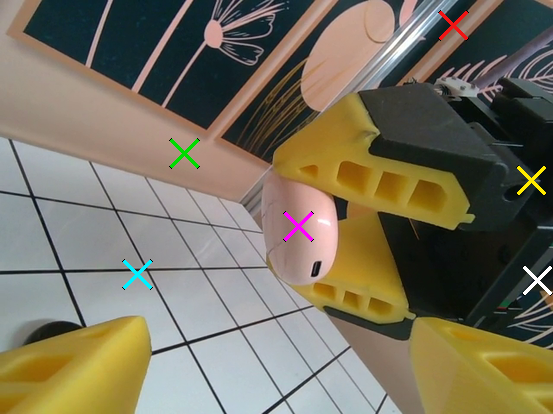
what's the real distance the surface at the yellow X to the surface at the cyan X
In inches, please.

14.8 in

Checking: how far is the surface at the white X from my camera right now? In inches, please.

4.9 in

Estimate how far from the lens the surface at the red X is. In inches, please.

28.7 in

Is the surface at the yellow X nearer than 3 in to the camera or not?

no

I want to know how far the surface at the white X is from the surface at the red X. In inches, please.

31.2 in

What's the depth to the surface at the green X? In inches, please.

25.1 in

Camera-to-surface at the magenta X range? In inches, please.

4.5 in

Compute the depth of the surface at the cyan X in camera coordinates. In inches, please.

15.2 in

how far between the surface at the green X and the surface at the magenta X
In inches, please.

22.2 in

